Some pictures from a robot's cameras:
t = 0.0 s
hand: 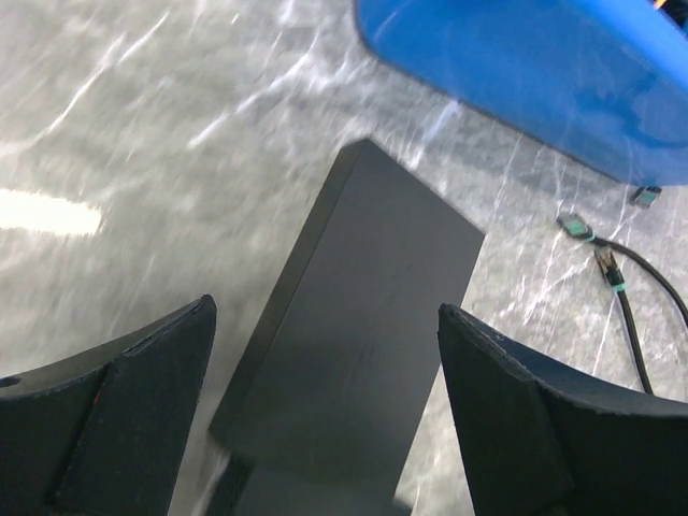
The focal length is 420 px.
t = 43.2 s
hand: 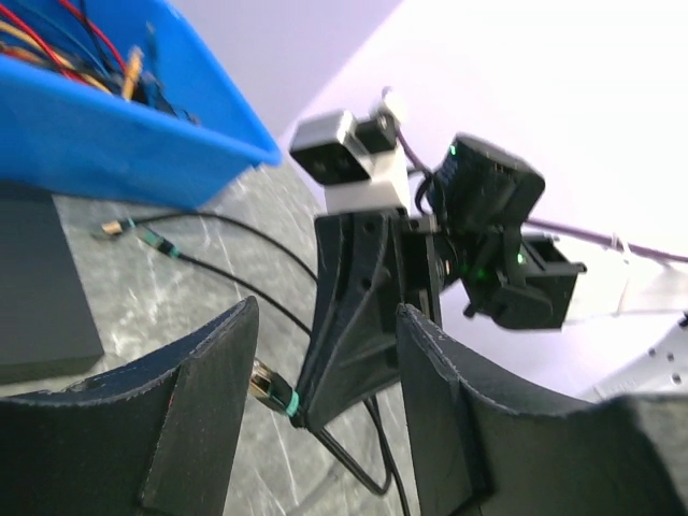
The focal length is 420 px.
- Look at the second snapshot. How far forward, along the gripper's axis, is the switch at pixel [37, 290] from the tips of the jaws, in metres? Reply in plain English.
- The switch at pixel [37, 290] is 0.078 metres ahead.
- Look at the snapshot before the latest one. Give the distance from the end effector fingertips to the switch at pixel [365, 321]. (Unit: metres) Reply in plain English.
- The gap is 0.061 metres.
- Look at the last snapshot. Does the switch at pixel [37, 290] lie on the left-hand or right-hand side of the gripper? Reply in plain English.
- The switch at pixel [37, 290]? left.
